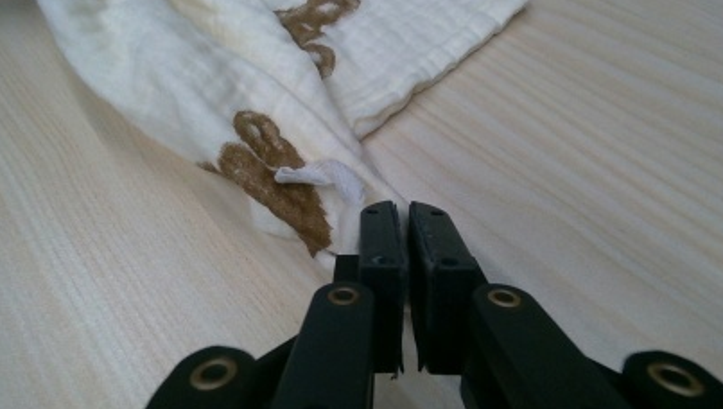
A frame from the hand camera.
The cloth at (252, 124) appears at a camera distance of 0.121 meters.
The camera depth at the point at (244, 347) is 0.115 meters.
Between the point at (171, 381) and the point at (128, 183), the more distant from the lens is the point at (128, 183).
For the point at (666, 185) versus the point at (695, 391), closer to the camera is the point at (695, 391).
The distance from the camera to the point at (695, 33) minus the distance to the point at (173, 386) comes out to 0.109 meters.
